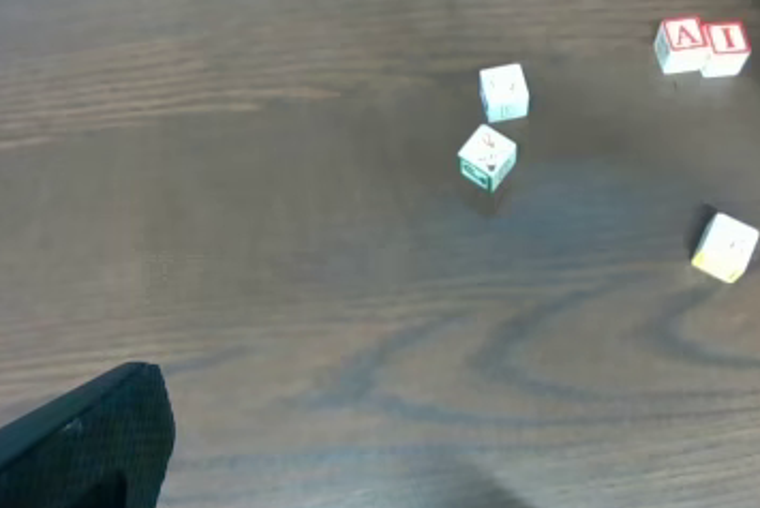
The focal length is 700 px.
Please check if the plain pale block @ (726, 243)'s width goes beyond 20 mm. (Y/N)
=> Y.
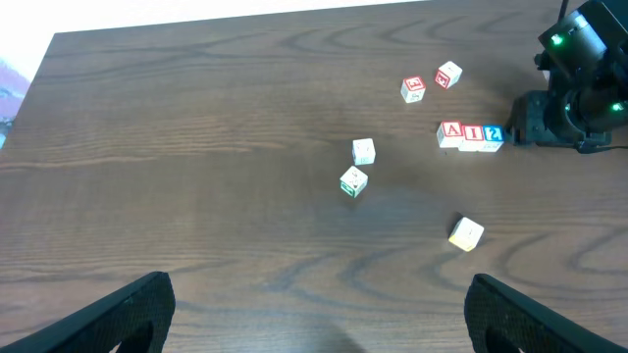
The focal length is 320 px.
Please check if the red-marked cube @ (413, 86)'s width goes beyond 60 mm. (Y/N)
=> N.
